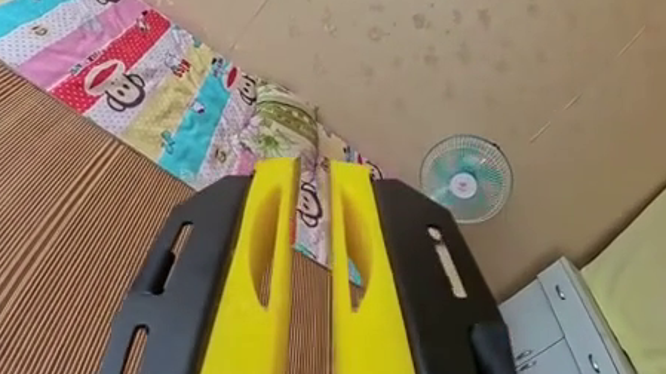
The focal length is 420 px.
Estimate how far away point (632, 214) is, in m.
2.338
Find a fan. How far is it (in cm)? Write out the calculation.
Position in the image: (469, 174)
Edges: (435, 147), (504, 206)
Span in the image = √((504 − 435)² + (206 − 147)²) = 91 px
True span ≈ 40.9 cm
Depth = focal length × true span / span in the image = 420 × 40.9 / 91 = 188.8 cm
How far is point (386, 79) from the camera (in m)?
1.919
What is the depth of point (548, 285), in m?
2.423
